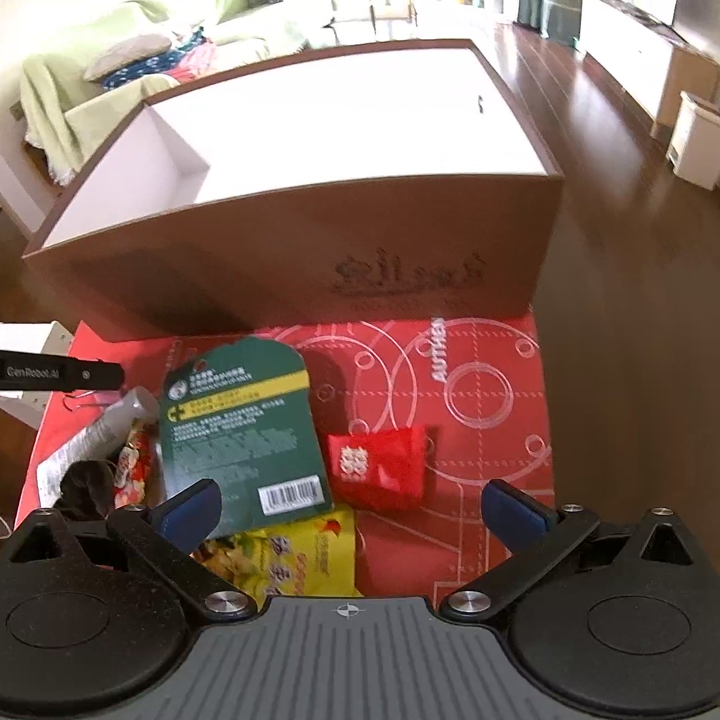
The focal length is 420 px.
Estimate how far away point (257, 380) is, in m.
0.23
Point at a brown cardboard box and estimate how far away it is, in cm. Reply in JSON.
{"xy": [245, 231], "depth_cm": 20.6}
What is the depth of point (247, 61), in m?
1.47
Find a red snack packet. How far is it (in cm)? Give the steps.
Pixel: (377, 471)
Edge pixels: (329, 472), (424, 466)
Size in the image = √((424 - 329)² + (472 - 466)²) = 95 px
Physical size ≈ 5.1 cm
Distance from the camera = focal length × physical size / size in the image = 420 × 5.1 / 95 = 22.5 cm
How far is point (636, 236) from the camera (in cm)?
113.2
